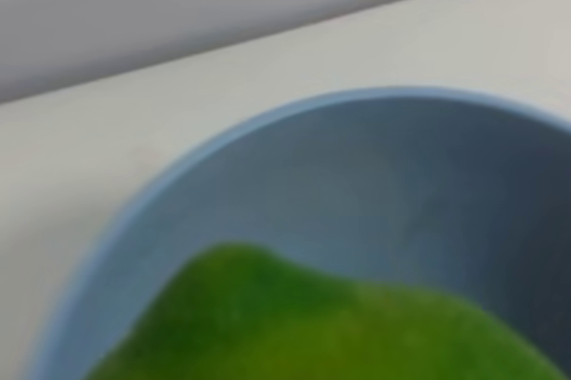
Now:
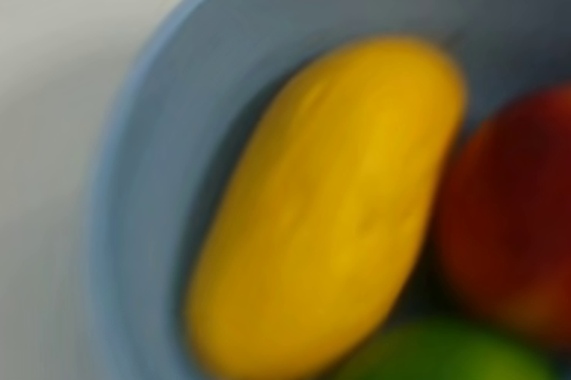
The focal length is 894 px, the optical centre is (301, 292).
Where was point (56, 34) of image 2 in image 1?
[23, 191]
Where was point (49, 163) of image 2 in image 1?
[6, 320]
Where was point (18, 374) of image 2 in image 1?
out of view
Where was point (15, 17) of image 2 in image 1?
out of view
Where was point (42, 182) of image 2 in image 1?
out of view
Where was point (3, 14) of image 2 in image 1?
out of view
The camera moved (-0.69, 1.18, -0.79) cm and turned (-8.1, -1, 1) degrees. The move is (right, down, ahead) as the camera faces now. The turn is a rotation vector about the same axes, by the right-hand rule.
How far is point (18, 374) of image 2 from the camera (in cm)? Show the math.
Same point in image 1: out of view, so can't triangulate
Depth ≈ 27.0 cm
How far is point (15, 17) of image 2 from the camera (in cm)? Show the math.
Same point in image 1: out of view, so can't triangulate
Depth ≈ 30.7 cm
